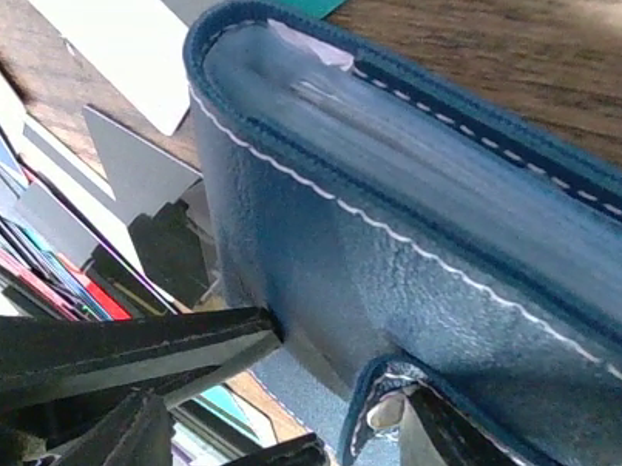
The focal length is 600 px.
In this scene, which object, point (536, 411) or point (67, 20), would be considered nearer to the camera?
point (536, 411)

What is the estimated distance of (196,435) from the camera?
422mm

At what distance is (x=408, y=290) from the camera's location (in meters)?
0.074

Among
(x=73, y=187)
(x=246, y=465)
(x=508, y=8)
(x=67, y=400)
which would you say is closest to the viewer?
(x=508, y=8)

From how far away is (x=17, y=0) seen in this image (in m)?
0.125

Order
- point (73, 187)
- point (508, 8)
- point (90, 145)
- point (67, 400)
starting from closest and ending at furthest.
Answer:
1. point (508, 8)
2. point (67, 400)
3. point (90, 145)
4. point (73, 187)

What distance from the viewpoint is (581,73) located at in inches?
2.44

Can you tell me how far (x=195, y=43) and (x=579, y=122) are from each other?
46 mm

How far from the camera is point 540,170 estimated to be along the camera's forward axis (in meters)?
0.069

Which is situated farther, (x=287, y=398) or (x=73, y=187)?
(x=73, y=187)

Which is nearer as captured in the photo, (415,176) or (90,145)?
(415,176)

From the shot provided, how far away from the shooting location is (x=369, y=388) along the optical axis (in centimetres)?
9.7

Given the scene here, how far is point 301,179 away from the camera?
0.071 metres

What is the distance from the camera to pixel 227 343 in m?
0.115

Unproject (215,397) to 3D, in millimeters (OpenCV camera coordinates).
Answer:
(-46, 78, 287)

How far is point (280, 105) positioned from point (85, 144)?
0.106m

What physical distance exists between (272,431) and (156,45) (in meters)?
0.207

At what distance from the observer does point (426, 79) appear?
7.2 centimetres

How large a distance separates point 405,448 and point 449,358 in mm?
22

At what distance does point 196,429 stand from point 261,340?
318 millimetres

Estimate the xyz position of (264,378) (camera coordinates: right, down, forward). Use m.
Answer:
(-0.011, 0.035, 0.148)

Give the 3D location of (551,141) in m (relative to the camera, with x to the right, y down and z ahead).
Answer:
(0.027, -0.010, 0.069)

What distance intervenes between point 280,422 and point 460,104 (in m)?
0.205
